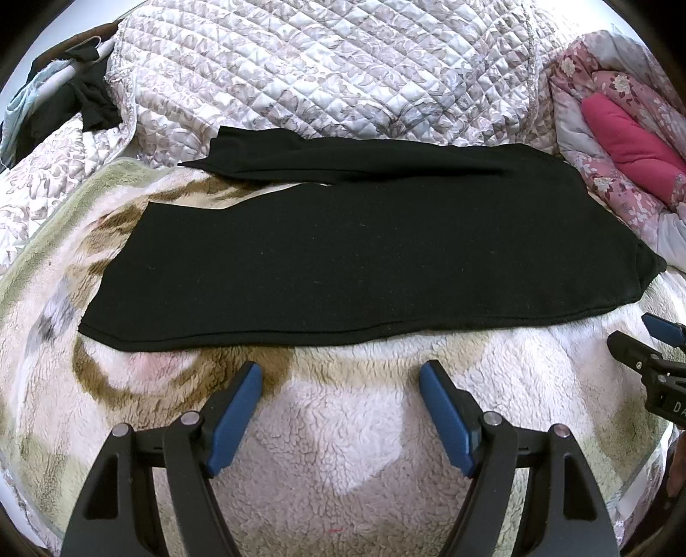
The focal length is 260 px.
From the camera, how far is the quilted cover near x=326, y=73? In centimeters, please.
About 31.0cm.
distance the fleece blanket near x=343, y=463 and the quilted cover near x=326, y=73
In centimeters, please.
About 47.4cm.
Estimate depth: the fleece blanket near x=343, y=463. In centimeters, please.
About 8.7cm.
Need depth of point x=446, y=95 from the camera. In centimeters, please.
About 31.6cm.
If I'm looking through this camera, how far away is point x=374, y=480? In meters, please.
About 0.082m.
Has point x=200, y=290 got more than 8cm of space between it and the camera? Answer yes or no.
Yes.
